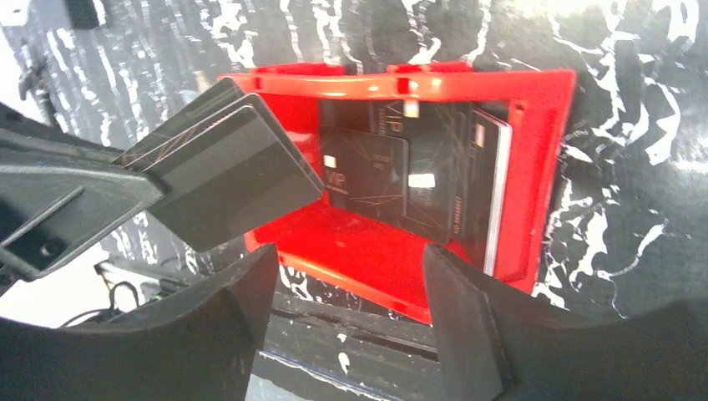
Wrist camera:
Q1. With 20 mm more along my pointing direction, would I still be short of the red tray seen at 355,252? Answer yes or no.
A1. yes

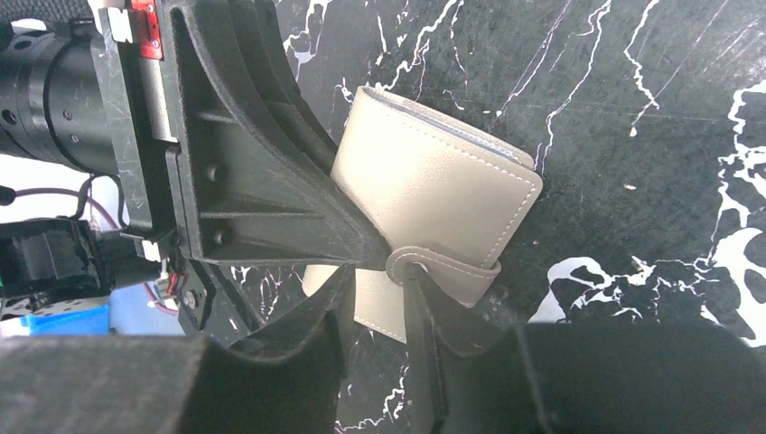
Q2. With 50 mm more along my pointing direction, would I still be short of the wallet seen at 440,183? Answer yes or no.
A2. no

